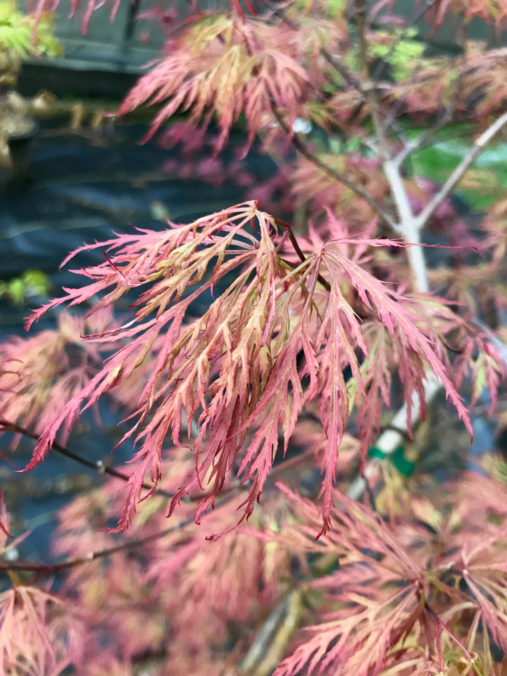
Input: Which one is farther, camera-wise: the dissected maple leaf near <243, 347> or the leaf stem near <299, 250>?
[A] the dissected maple leaf
[B] the leaf stem
Output: [B]
Input: Looking at the picture, what's the actual width of the thin branch near <336, 173> in millimetres?
Output: 3 mm
Input: Width across the dissected maple leaf near <243, 347>, please.
[A] 86 mm
[B] 184 mm
[C] 40 mm
Output: [A]
